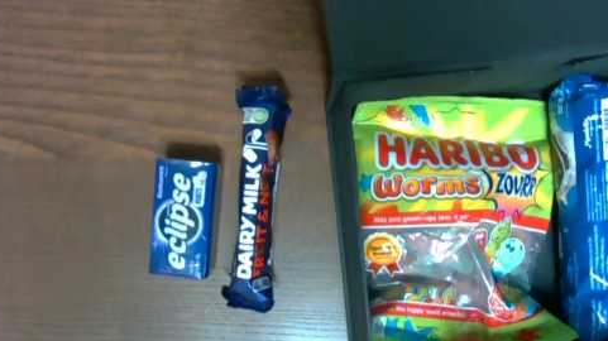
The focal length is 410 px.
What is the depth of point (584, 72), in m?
0.235
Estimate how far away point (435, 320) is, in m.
0.265
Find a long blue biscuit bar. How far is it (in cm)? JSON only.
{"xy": [599, 195], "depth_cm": 24.8}
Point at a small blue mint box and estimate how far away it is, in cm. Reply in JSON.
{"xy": [183, 177], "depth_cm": 26.1}
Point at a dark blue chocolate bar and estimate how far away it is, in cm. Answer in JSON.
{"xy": [262, 101], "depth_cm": 25.6}
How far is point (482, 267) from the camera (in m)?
0.265
